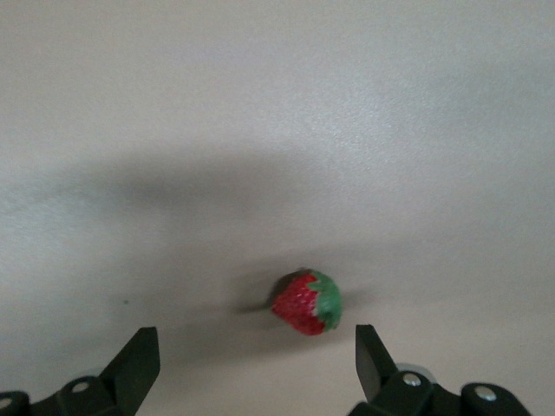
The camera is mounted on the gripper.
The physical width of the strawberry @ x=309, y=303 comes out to 3.3 cm.
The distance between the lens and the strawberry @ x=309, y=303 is 17.4 cm.
